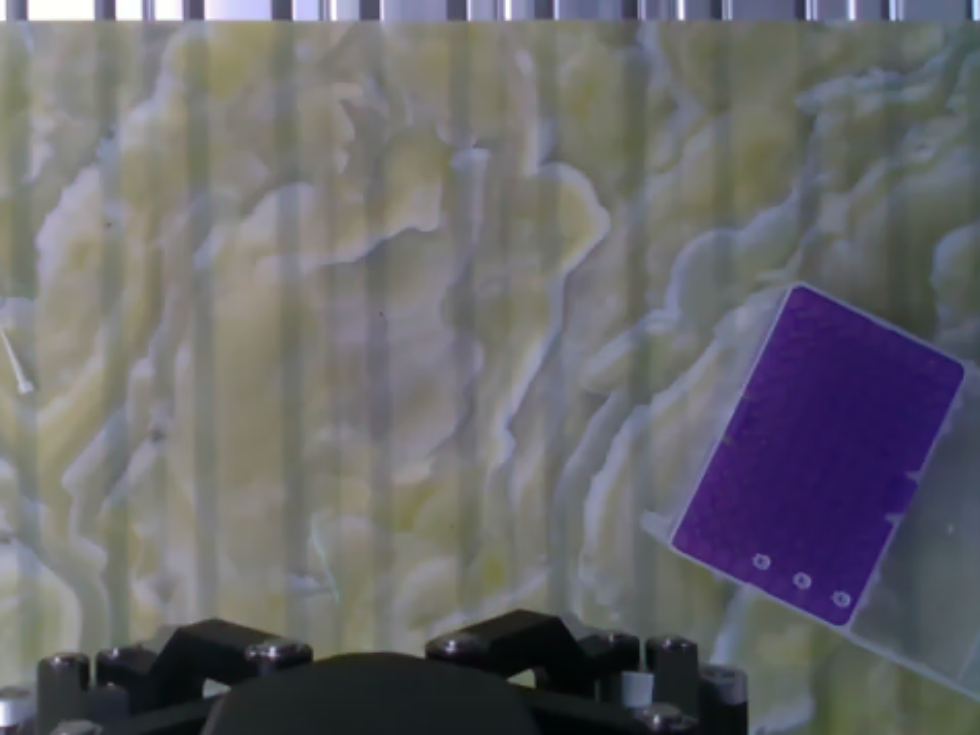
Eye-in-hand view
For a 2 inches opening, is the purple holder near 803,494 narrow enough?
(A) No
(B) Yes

A

